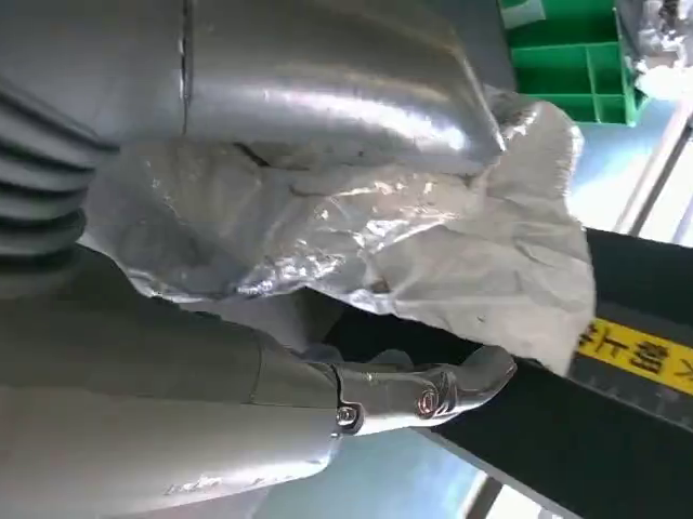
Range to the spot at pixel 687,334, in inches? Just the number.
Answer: 8
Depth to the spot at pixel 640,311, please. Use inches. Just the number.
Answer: 9
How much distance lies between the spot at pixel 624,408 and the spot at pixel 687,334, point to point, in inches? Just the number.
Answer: 2
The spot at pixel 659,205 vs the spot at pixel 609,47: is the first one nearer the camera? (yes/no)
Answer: no
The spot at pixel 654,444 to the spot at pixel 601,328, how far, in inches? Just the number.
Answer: 2
